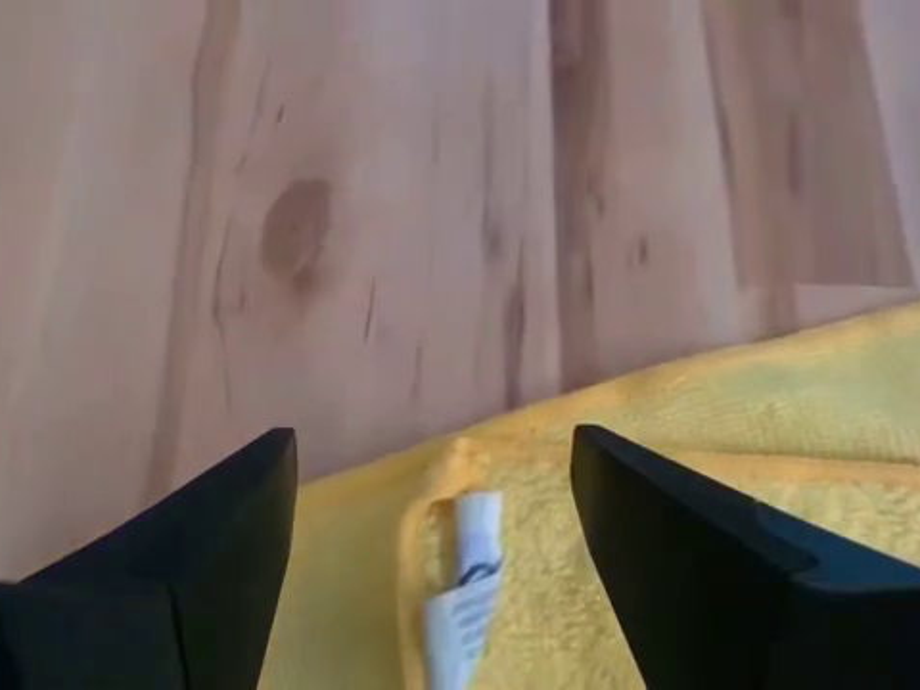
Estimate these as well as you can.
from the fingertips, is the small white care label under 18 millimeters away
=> No
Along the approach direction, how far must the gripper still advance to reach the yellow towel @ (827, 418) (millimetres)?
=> 34 millimeters
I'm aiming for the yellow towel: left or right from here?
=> Right
